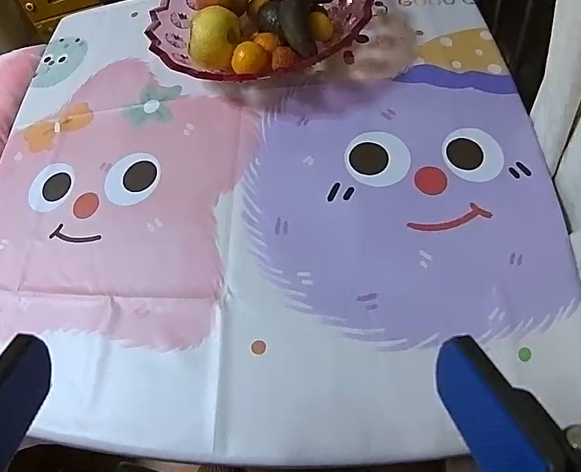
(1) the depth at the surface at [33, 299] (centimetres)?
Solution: Approx. 43.7 cm.
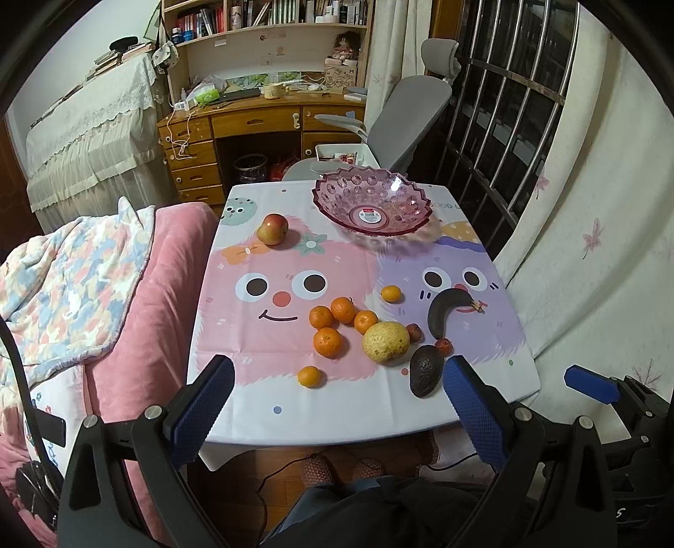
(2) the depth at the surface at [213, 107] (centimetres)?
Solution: Approx. 105.8 cm.
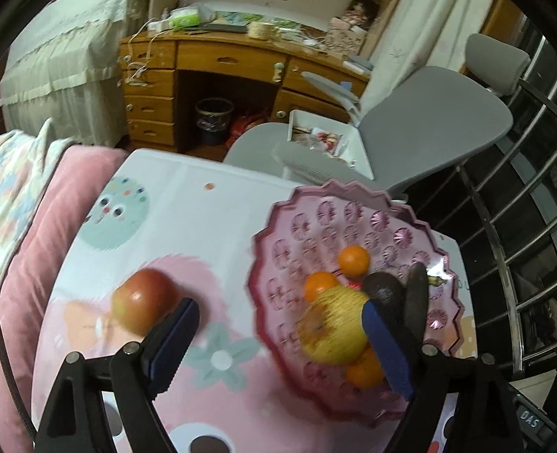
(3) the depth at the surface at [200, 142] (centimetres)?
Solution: Approx. 134.4 cm.
